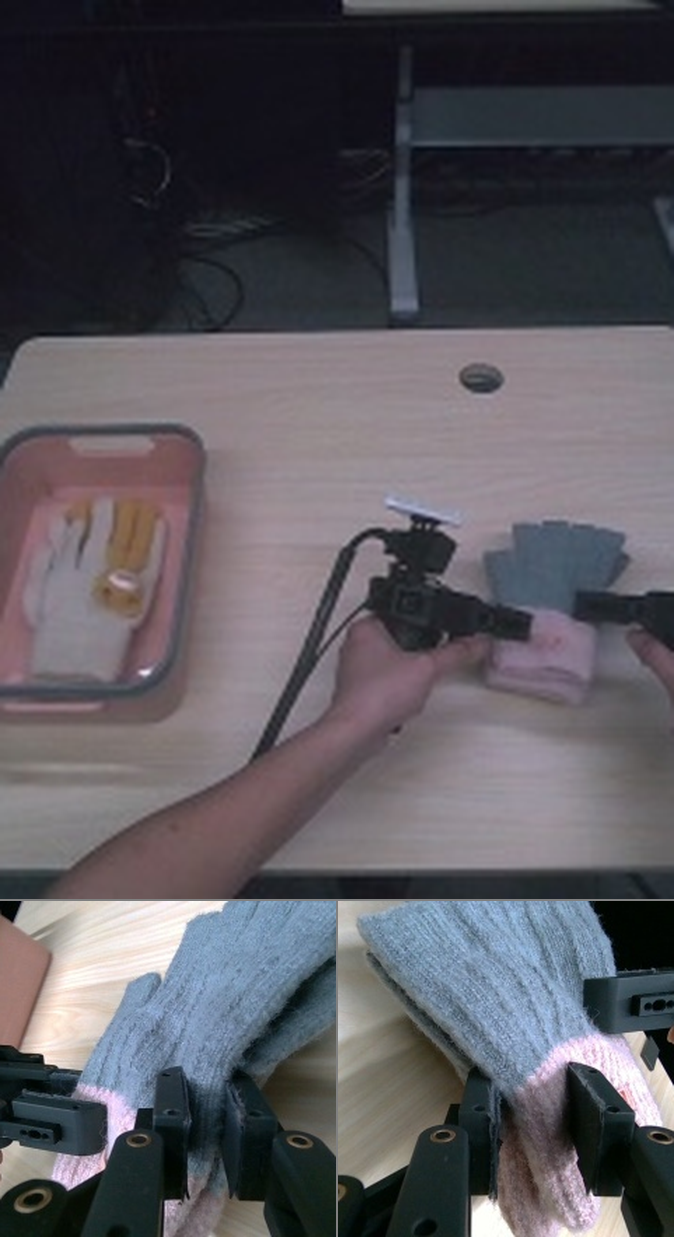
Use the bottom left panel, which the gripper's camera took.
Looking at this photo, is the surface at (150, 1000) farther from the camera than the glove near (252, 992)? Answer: yes
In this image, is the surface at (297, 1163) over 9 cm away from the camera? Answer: no
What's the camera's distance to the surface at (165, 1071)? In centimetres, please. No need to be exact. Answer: 10 cm
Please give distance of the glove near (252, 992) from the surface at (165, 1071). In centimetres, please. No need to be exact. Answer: 4 cm
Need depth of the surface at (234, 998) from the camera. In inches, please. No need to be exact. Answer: 4 in
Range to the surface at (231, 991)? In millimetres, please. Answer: 95 mm
